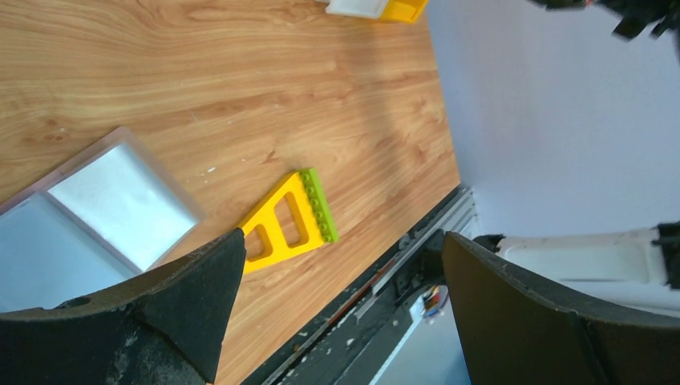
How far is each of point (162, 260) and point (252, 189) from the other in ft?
0.375

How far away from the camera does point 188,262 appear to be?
0.334 ft

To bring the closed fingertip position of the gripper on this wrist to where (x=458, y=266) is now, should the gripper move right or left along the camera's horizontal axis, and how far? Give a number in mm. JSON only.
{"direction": "right", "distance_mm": 43}

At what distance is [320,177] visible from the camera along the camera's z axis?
0.455 meters

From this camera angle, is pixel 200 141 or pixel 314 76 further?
pixel 314 76

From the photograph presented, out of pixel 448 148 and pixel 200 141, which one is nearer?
pixel 200 141

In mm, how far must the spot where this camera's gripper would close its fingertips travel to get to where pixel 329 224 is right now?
270

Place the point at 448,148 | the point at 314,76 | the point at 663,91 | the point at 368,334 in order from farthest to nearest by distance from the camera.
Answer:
the point at 448,148 → the point at 663,91 → the point at 368,334 → the point at 314,76

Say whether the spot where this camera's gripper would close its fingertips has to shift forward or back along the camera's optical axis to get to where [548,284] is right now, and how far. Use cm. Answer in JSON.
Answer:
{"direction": "back", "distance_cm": 6.0}

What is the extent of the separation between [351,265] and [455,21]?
568mm

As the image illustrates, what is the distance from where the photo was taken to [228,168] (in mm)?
353

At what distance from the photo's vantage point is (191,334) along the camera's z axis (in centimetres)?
9.6

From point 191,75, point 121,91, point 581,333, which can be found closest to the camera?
point 581,333

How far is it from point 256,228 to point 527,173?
63.6 cm

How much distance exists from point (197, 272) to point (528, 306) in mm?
88

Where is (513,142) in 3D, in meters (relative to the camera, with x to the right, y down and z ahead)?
(0.364, -0.116, 0.751)

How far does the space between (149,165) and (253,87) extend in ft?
0.471

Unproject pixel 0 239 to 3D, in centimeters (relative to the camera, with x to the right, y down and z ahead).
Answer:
(-21.6, 2.7, 21.4)

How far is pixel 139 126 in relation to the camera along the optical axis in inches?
11.42

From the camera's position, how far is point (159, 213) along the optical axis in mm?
283

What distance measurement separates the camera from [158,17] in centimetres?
30.6

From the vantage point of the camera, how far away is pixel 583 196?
71.3 cm

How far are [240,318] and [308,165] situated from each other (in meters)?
0.194

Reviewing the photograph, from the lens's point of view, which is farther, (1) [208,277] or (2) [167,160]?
(2) [167,160]

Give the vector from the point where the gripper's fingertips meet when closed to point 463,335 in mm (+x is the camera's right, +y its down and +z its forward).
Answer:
(43, 33, -26)

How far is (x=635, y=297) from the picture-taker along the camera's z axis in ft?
2.166

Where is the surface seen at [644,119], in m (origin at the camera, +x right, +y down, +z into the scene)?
(0.529, -0.136, 0.608)
